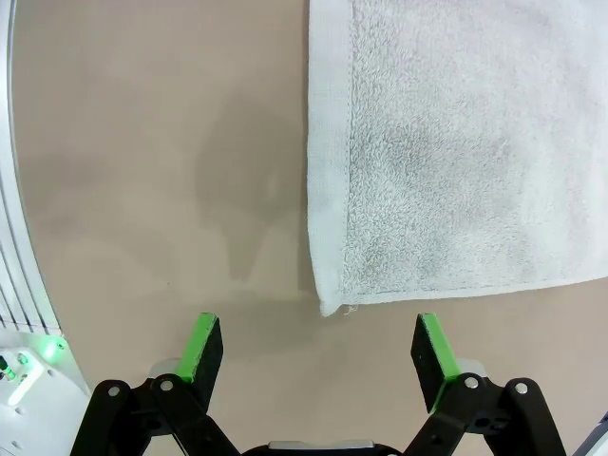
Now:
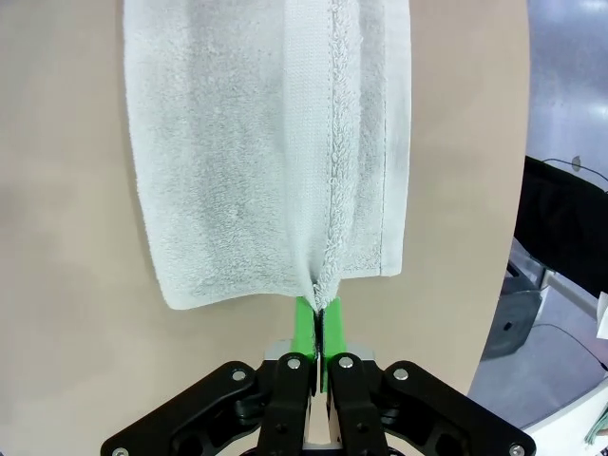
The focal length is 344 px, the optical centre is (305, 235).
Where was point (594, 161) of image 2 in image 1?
out of view
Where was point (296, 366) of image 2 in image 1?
on the gripper
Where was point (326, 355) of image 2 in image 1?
on the gripper
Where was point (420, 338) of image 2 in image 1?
out of view
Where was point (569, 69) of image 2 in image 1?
out of view
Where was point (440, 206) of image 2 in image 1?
out of view
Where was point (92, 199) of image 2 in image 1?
[550, 198]
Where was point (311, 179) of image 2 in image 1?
out of view
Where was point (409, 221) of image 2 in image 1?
out of view
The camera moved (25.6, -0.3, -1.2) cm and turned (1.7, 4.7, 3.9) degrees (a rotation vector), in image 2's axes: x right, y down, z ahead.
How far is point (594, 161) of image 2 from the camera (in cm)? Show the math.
Same point in image 1: out of view, so can't triangulate
Estimated depth ~ 130.3 cm
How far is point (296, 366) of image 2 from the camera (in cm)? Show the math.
Same point in image 1: it moves with the camera, so can't triangulate
Estimated depth ~ 10.3 cm
